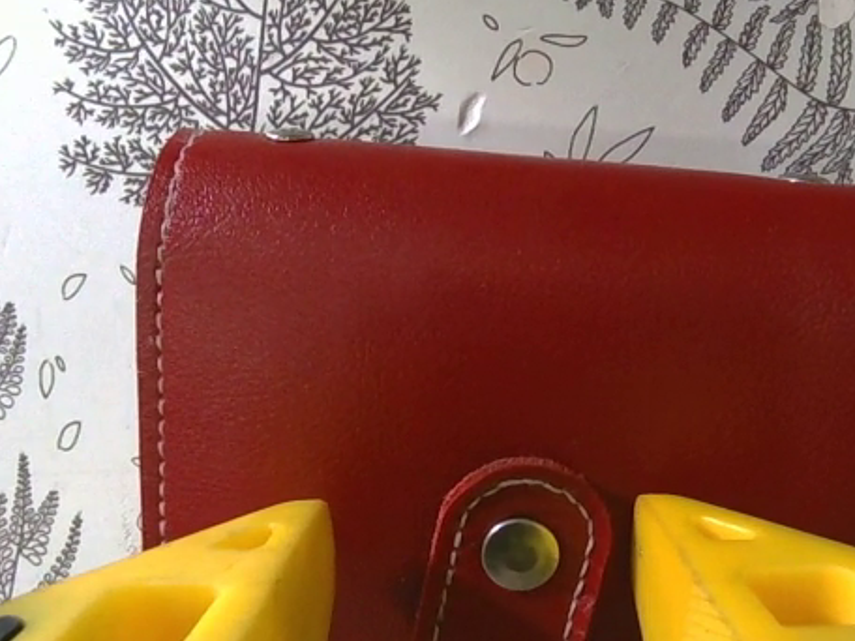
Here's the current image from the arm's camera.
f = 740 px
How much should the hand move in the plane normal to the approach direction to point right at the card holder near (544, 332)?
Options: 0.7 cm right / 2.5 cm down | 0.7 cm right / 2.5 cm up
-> 0.7 cm right / 2.5 cm up
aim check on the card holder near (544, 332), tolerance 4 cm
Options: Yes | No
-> Yes
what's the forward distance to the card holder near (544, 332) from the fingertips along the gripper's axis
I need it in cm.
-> 0.8 cm.
